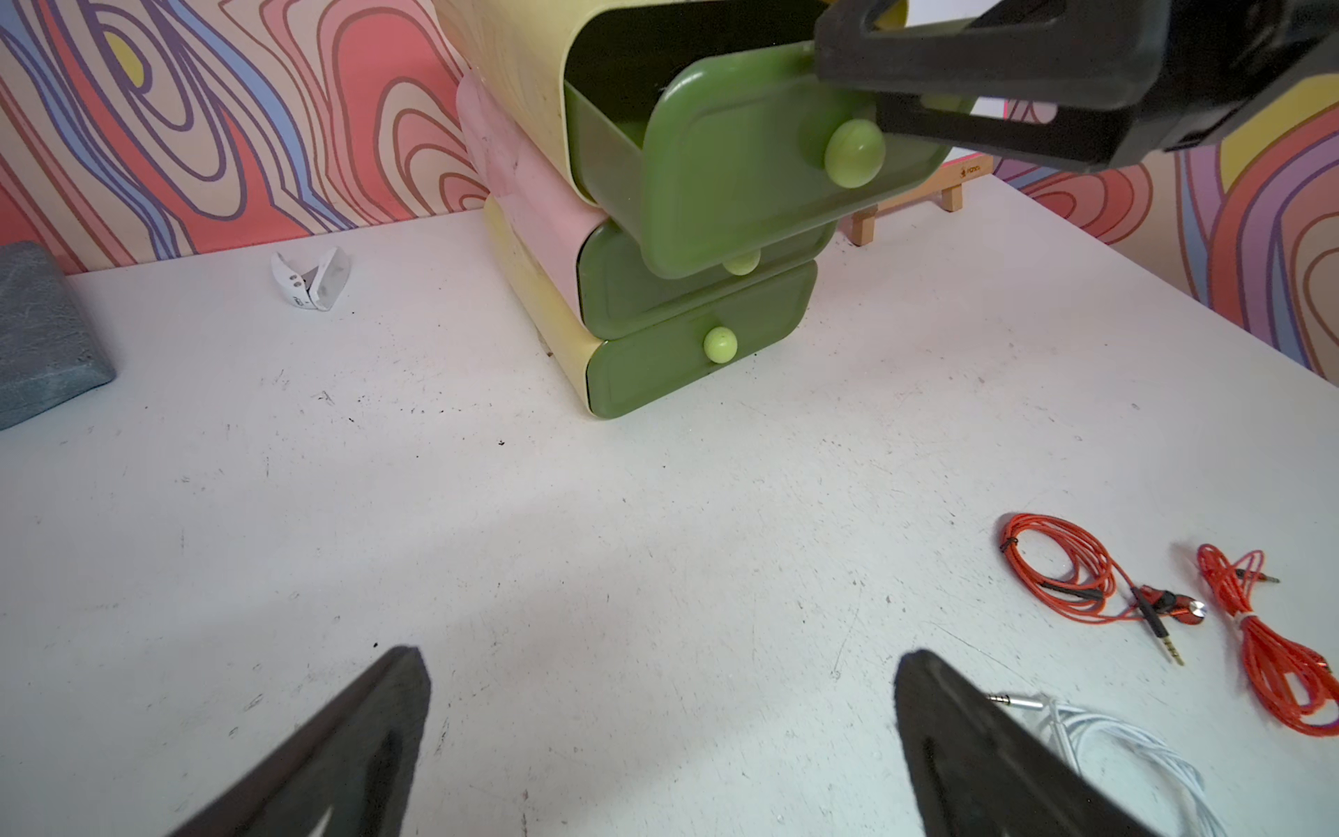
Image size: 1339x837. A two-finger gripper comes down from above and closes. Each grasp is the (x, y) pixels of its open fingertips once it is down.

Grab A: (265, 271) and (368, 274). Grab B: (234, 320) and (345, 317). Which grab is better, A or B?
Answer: A

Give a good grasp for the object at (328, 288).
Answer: [[271, 298], [366, 264]]

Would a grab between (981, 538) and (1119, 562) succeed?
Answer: Yes

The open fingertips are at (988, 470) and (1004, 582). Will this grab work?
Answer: No

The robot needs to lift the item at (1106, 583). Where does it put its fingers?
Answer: [[1037, 504], [1071, 617]]

